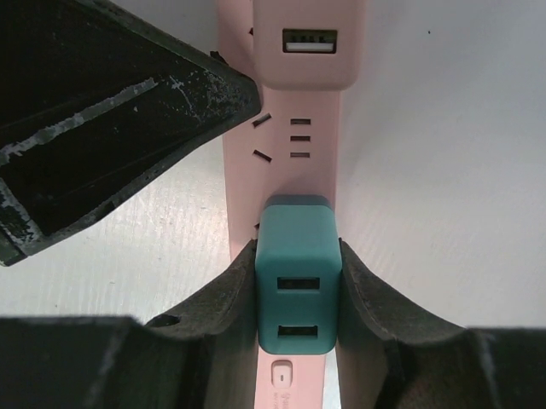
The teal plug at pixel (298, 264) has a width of 2.5 cm.
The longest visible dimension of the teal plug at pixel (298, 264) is 5.6 cm.
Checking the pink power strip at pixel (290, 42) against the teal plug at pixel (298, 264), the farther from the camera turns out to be the teal plug.
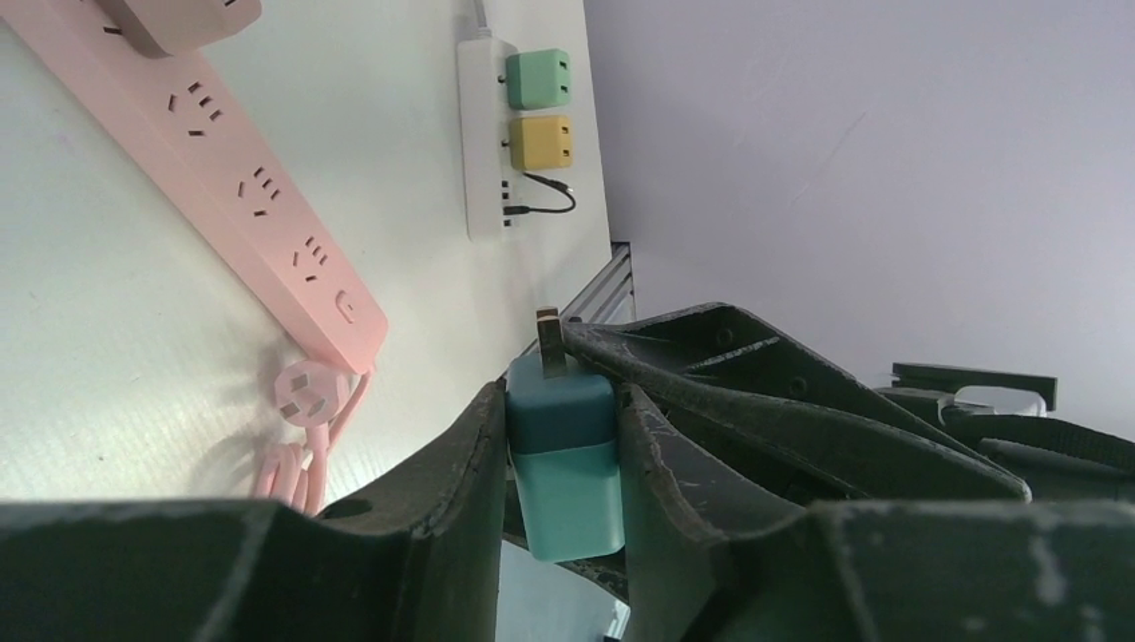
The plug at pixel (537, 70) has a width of 5.1 cm.
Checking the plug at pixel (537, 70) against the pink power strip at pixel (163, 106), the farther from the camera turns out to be the plug.
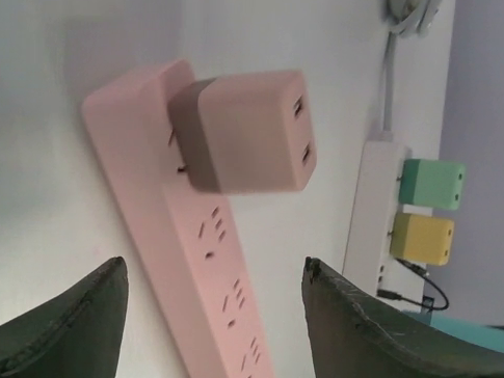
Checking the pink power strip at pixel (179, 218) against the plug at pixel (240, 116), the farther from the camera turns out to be the pink power strip.
